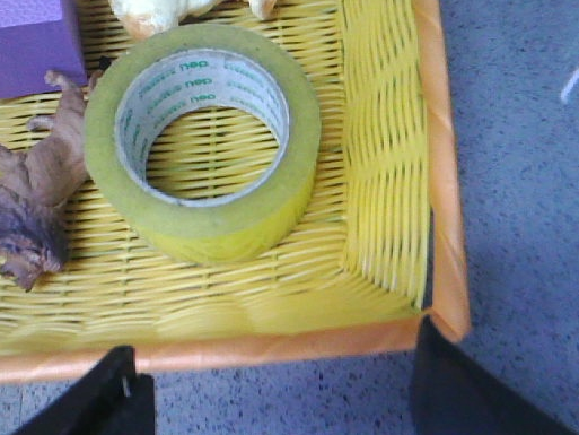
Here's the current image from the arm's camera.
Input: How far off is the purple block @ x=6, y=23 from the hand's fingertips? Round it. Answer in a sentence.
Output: The purple block @ x=6, y=23 sits 24 centimeters from the gripper's fingertips.
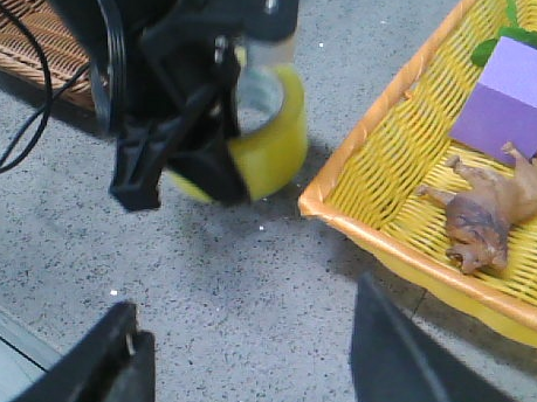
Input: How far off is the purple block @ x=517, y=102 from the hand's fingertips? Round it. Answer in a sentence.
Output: The purple block @ x=517, y=102 sits 35 centimeters from the gripper's fingertips.
